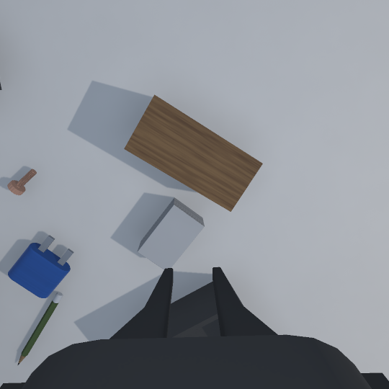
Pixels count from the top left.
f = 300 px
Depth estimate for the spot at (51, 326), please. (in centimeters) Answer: 32.4 cm.
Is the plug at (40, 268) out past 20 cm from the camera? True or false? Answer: True.
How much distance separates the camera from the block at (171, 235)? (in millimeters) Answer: 277 mm.
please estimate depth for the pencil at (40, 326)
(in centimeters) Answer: 31.6 cm.
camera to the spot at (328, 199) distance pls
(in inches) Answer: 11.9 in.
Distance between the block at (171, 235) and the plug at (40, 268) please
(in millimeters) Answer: 130 mm.
